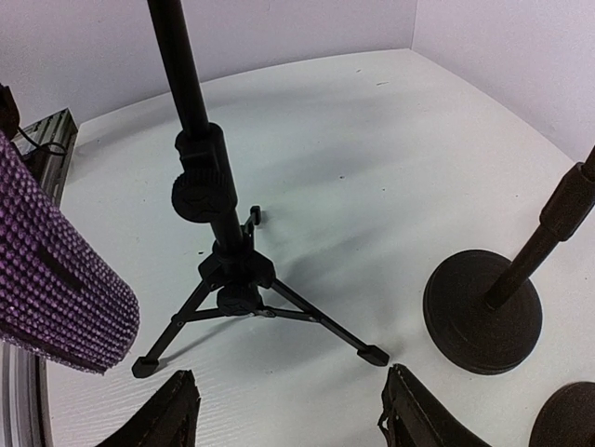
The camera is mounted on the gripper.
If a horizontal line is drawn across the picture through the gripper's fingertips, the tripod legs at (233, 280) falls above it.
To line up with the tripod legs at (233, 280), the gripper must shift left.
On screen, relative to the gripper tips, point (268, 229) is higher.
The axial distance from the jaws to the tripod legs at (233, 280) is 85 millimetres.
